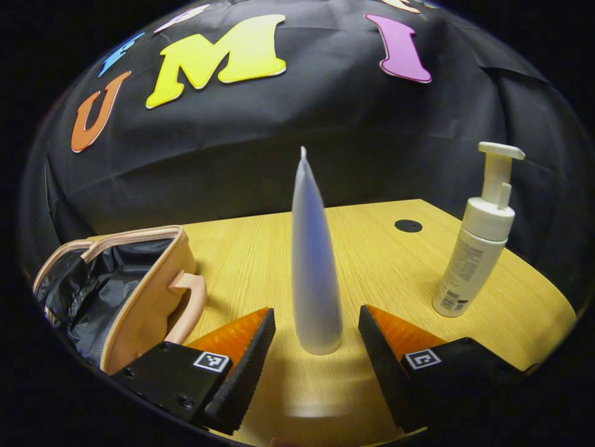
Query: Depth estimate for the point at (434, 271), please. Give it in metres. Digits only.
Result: 0.198
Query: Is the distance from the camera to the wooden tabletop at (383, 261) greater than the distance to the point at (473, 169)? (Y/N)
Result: N
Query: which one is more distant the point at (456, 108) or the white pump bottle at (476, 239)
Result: point at (456, 108)
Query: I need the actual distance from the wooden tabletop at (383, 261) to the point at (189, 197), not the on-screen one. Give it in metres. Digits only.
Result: 0.414
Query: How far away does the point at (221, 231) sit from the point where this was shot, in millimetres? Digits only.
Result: 379
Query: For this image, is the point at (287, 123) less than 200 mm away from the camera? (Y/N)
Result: N
